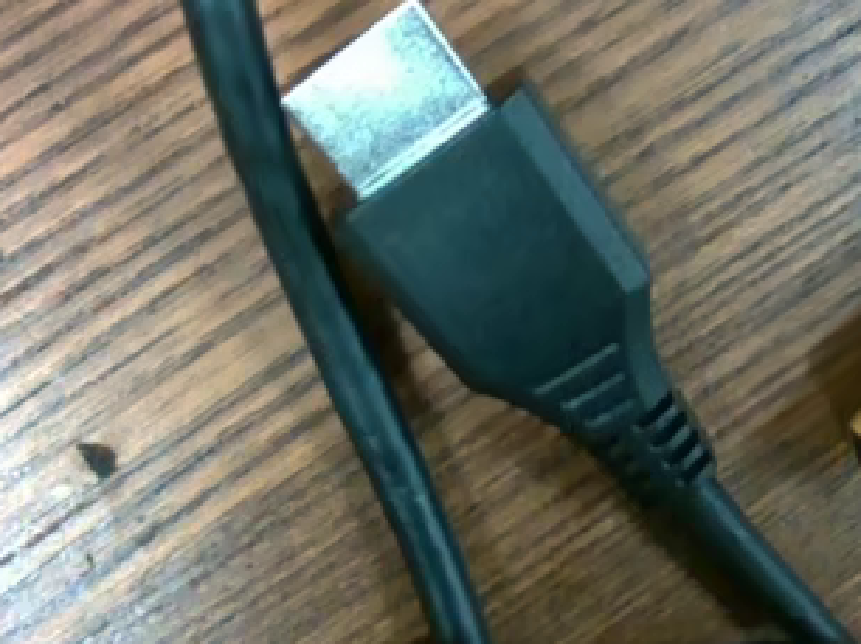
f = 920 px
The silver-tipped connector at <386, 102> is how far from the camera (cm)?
Looks like 7.6 cm.
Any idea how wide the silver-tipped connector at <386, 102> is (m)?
Just about 0.014 m.
